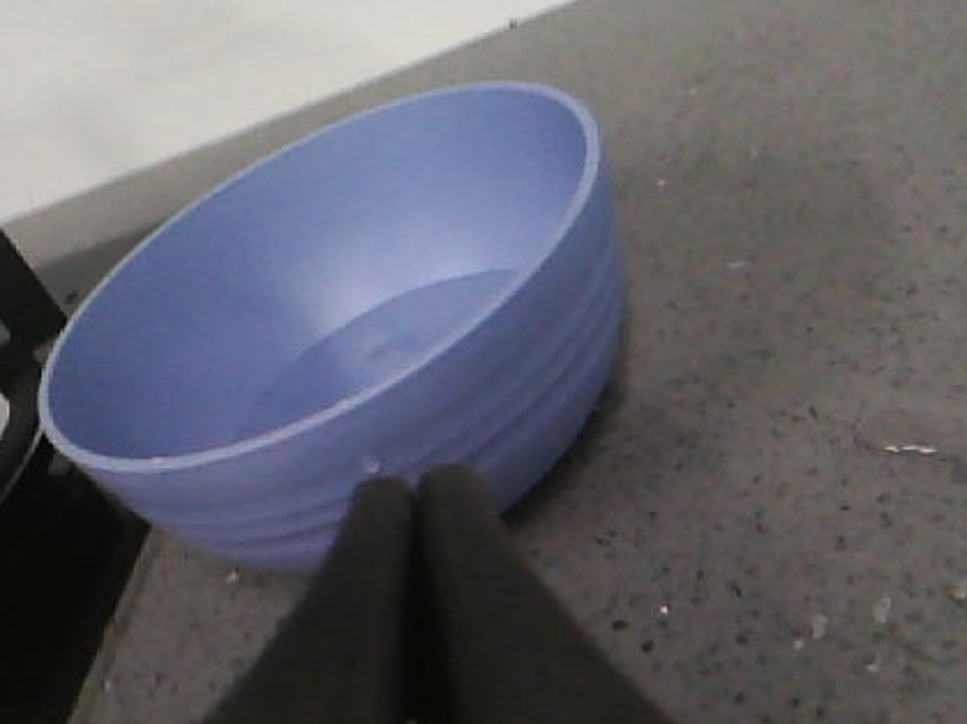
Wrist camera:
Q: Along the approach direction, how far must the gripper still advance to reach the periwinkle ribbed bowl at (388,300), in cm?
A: 22.3 centimetres
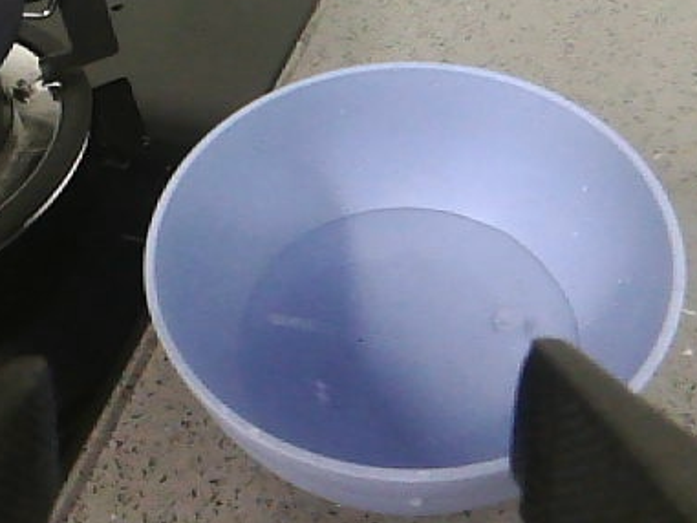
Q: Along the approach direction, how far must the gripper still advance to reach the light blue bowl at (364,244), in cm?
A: 19.7 centimetres
